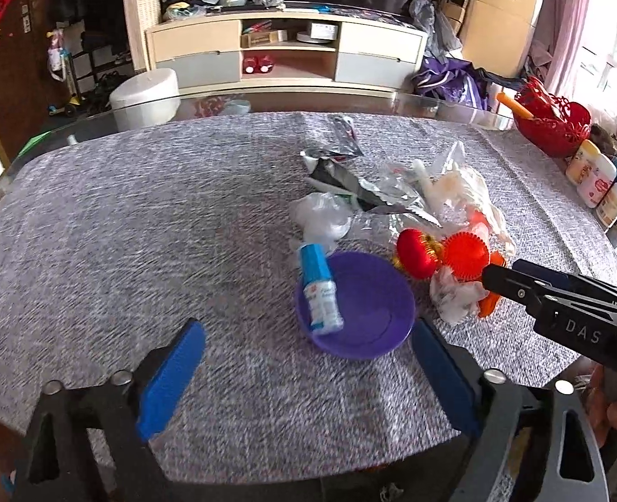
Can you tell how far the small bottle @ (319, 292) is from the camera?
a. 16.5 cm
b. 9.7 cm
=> a
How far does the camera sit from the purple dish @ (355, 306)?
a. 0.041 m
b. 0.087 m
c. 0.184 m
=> c
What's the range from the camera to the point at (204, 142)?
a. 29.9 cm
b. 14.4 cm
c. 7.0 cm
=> a
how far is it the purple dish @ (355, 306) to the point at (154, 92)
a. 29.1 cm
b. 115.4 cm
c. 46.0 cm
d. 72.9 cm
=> b
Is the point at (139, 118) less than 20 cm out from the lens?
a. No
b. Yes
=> a
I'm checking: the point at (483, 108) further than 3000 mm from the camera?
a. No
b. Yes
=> a
